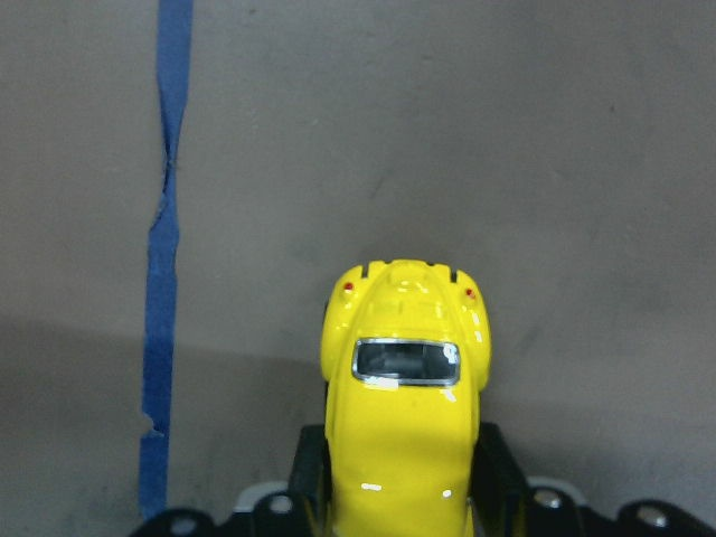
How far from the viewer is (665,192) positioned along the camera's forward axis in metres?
0.144

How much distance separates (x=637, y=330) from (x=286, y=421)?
4.37 inches

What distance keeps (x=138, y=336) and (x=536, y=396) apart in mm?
127

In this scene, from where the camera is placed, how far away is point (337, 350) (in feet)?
0.450

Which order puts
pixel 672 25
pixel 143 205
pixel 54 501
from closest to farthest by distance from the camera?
pixel 672 25
pixel 143 205
pixel 54 501

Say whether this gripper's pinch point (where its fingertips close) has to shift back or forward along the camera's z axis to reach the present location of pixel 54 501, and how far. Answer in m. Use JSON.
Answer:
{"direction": "forward", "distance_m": 0.022}

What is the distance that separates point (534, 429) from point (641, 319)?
4.6 centimetres

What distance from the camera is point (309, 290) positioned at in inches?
6.25

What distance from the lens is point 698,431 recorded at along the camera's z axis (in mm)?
156

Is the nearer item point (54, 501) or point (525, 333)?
point (525, 333)

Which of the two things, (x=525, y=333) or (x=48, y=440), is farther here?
(x=48, y=440)

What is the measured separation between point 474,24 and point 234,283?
10.2 cm

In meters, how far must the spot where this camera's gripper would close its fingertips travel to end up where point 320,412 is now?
0.029

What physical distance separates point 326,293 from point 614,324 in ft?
0.283

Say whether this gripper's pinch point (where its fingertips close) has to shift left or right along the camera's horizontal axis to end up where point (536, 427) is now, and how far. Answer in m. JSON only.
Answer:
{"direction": "right", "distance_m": 0.042}

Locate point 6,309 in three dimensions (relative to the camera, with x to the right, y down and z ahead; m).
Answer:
(-0.118, 0.015, 0.169)

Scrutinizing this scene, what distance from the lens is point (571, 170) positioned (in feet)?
0.476

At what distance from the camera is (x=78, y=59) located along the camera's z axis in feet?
0.498

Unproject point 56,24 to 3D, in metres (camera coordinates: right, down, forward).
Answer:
(-0.090, -0.071, 0.150)

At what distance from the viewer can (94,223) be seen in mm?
161

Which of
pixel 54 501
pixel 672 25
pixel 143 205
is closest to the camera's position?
pixel 672 25

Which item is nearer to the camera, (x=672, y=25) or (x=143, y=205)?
(x=672, y=25)

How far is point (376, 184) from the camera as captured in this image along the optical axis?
151 mm

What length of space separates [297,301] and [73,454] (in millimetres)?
98

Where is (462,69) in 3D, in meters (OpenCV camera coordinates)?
(0.027, -0.054, 0.143)

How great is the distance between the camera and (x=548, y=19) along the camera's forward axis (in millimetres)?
139

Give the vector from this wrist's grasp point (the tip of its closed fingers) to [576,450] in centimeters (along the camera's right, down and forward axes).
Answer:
(5.5, -0.2, 0.1)
